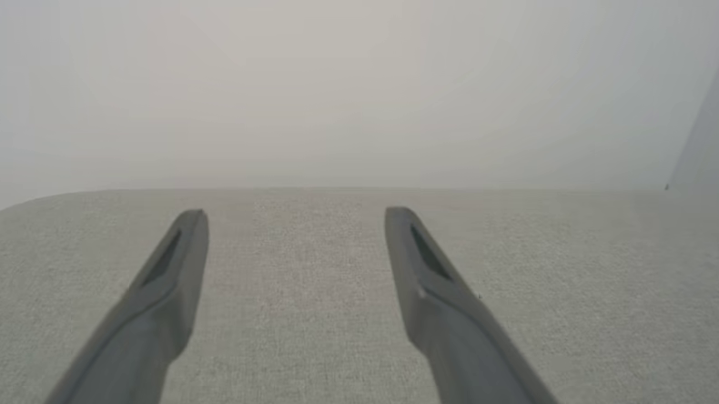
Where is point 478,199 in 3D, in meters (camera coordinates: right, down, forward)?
(0.113, -0.004, 0.456)

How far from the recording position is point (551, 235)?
0.404 m

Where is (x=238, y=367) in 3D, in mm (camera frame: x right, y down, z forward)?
(-72, 97, 269)

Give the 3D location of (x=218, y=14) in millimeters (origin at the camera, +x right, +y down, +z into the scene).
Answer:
(-177, -238, 526)

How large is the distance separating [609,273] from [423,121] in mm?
361

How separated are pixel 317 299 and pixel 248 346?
5.7 centimetres

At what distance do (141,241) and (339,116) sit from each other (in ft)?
1.143

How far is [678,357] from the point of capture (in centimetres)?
30.2

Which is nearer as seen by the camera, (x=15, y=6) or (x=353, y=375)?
(x=353, y=375)

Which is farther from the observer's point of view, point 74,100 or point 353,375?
point 74,100

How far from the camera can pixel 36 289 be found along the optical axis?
1.033 feet

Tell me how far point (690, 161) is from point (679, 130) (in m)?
0.064

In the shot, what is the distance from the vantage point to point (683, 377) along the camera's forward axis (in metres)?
0.291

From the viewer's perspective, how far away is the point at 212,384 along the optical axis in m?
0.259

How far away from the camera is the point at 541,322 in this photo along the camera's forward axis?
0.316 metres

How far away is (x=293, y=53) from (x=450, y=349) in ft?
1.825

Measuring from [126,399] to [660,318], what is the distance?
0.355m

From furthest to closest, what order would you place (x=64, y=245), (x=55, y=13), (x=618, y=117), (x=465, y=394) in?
(x=618, y=117) → (x=55, y=13) → (x=64, y=245) → (x=465, y=394)

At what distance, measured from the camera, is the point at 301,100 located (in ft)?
2.014

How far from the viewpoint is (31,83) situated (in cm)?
53.4

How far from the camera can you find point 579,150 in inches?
29.37

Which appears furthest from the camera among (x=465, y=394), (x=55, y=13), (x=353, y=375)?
(x=55, y=13)
